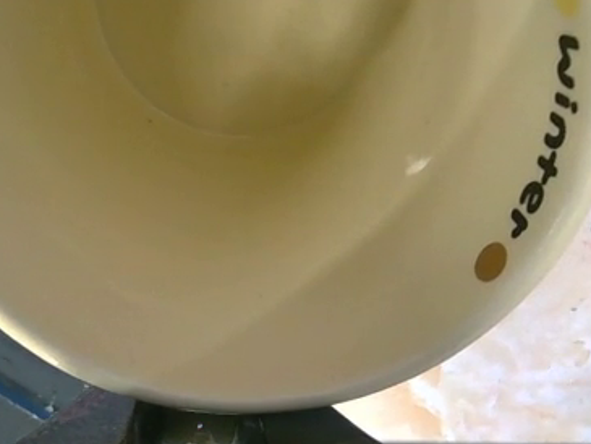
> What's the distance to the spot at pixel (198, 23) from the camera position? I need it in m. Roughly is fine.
0.15 metres
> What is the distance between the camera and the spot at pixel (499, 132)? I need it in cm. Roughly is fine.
9 centimetres
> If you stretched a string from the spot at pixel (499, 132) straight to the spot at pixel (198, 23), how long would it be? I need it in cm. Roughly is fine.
8 centimetres
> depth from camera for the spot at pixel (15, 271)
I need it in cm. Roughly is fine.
9 centimetres
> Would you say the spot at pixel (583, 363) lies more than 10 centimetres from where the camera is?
Yes
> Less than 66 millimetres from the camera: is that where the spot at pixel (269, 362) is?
No
